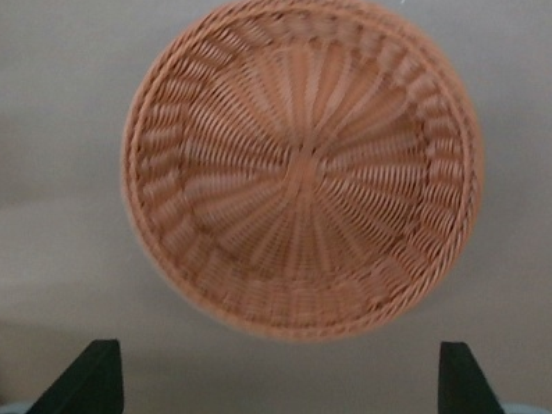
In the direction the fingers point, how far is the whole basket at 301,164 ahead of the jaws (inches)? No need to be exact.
About 13 in

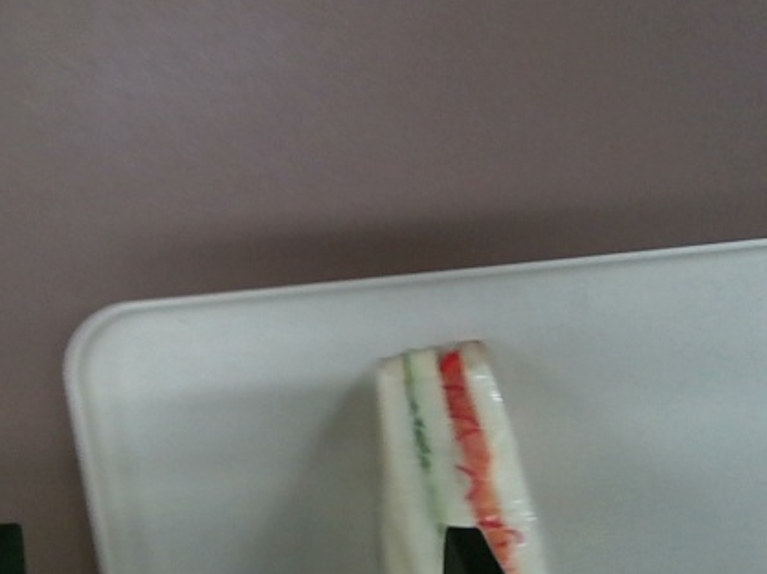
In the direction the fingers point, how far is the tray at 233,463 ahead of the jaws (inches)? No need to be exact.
About 6 in

